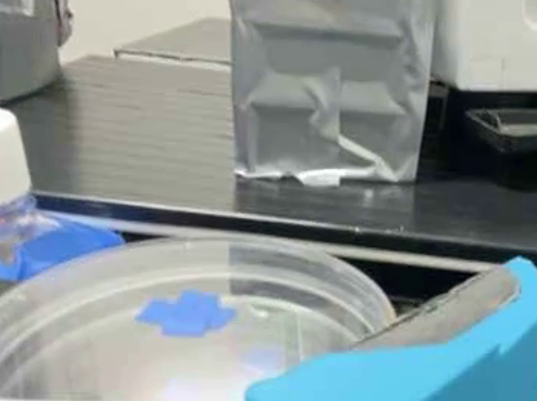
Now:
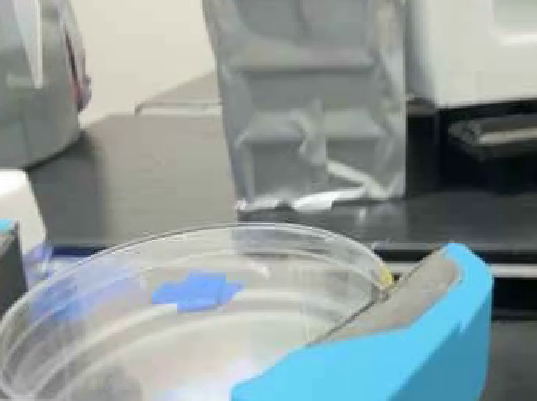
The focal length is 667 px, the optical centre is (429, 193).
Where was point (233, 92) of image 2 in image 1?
[246, 48]
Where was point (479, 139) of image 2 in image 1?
[500, 129]
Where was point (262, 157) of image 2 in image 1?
[269, 122]
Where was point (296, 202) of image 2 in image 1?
[301, 173]
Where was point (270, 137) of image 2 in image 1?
[280, 102]
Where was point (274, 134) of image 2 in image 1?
[286, 99]
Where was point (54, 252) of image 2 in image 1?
[37, 205]
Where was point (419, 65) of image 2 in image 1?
[443, 43]
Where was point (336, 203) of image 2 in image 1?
[343, 180]
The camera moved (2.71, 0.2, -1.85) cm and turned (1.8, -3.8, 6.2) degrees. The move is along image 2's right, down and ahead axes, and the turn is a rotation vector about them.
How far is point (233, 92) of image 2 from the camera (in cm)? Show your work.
Match in image 1: (246, 48)
Lens distortion: small
With the camera's turn undone = (246, 48) rotated by (-1.8, 3.8, -6.2) degrees = (281, 90)
Shift in x = 281 − 233 = 48 px
Pixels from centre = 281 − 429 = -148 px
Depth = (focal length × move right − pixels from centre × move ahead) ÷ shift = (667 × 2.71 − (-148) × (-1.85)) ÷ 48 = (1807.57 − 273.8) ÷ 48 = 1533.77 ÷ 48 = 32.0 cm
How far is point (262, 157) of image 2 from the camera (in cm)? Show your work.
Match in image 1: (269, 122)
Lens distortion: small
With the camera's turn undone = (269, 122) rotated by (-1.8, 3.8, -6.2) degrees = (310, 159)
Shift in x = 310 − 262 = 48 px
Pixels from centre = 310 − 429 = -119 px
Depth = (focal length × move right − pixels from centre × move ahead) ÷ shift = (667 × 2.71 − (-119) × (-1.85)) ÷ 48 = (1807.57 − 220.15) ÷ 48 = 1587.42 ÷ 48 = 33.1 cm
